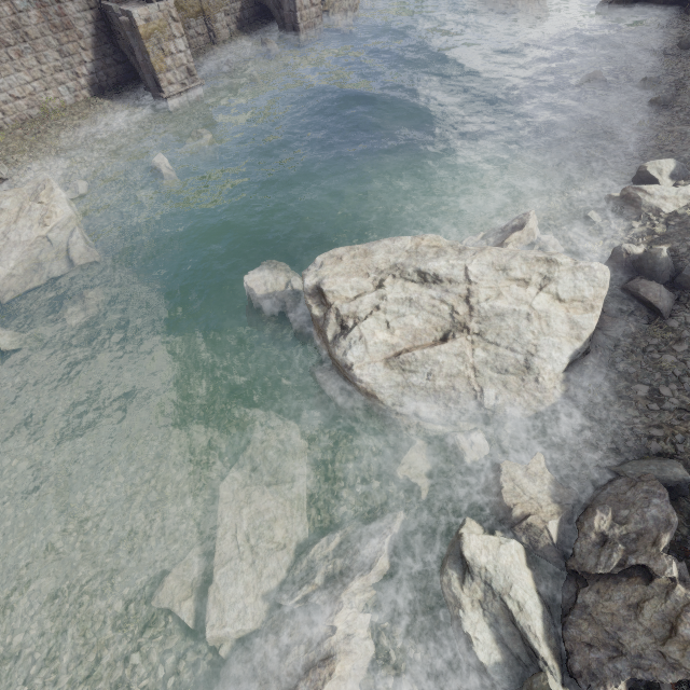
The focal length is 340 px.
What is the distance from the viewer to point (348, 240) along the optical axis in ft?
43.6

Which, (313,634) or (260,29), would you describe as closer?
(313,634)

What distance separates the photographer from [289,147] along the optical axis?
16.7 meters

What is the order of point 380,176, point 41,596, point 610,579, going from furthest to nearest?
point 380,176 → point 41,596 → point 610,579

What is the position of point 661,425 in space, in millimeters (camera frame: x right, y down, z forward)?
(6449, 1637, 7031)

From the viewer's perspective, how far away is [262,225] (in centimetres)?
1402

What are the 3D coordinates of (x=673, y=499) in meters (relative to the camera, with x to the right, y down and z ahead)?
(5.98, 2.82, 6.28)

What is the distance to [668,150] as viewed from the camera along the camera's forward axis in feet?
38.5

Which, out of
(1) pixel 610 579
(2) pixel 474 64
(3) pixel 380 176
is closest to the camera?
(1) pixel 610 579

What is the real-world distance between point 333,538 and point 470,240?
366 inches

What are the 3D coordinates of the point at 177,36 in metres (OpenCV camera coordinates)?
(-7.76, -14.30, 15.98)

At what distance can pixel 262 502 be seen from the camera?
8211 mm

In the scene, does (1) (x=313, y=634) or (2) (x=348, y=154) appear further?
(2) (x=348, y=154)

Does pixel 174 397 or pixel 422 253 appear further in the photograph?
pixel 174 397

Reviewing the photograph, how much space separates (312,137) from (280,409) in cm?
1419

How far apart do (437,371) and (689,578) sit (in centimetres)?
501

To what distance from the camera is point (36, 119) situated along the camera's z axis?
1602cm

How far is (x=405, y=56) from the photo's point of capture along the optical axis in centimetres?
2045

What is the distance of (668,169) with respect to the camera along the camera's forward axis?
10531mm

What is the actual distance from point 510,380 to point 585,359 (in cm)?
188

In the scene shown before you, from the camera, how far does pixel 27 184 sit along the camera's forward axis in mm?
13930

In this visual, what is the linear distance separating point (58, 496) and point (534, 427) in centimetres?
1198

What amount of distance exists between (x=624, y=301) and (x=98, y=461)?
1458 centimetres
